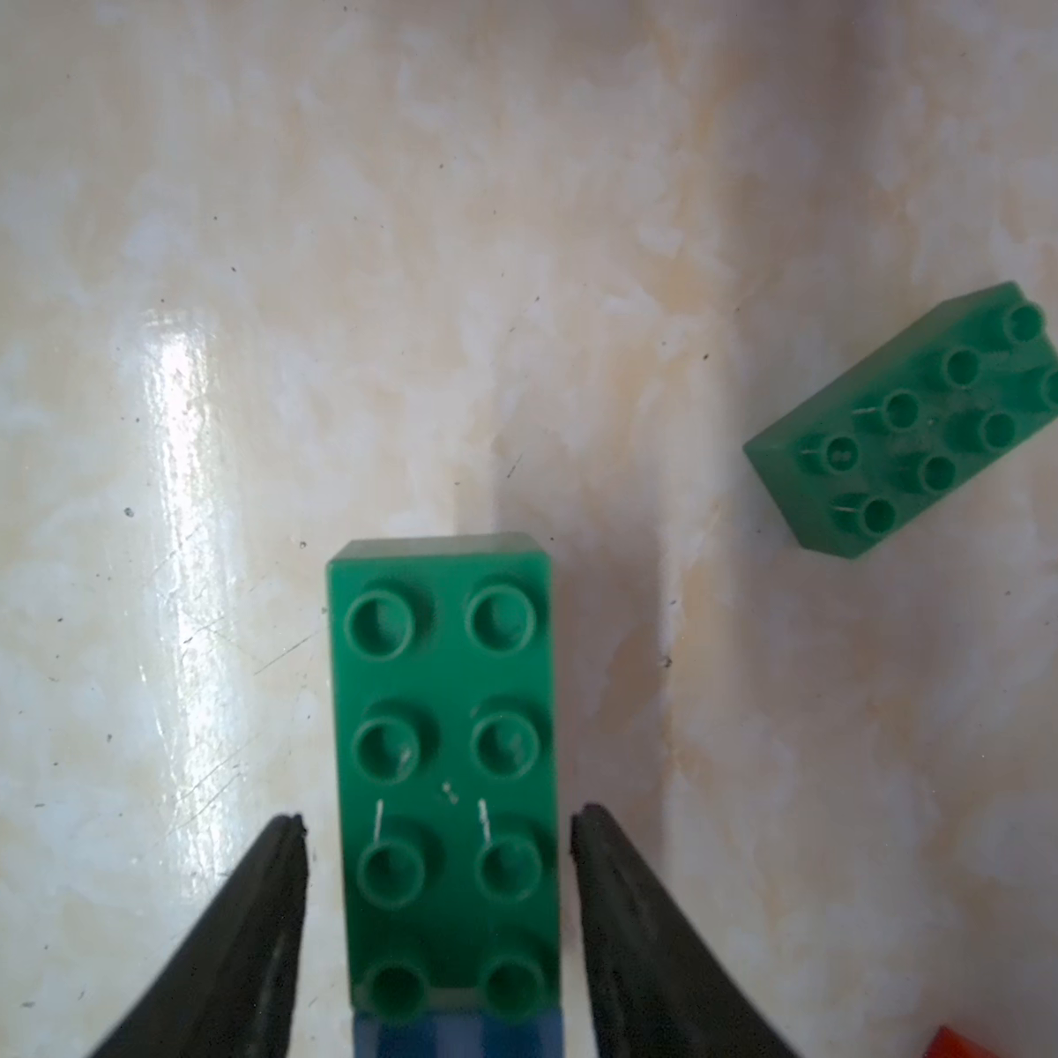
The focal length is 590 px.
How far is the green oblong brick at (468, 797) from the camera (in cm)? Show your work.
Real size: about 3.2 cm
Opposite edges: (339, 800), (557, 795)
Size in pixels = sqrt((557 - 339)^2 + (800 - 795)^2) = 218 px
Distance from the camera = focal length * real size / size in pixels = 590 * 3.2 / 218 = 8.7 cm
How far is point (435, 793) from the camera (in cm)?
8.7
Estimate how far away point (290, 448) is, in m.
0.157
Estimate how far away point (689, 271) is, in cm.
15.5
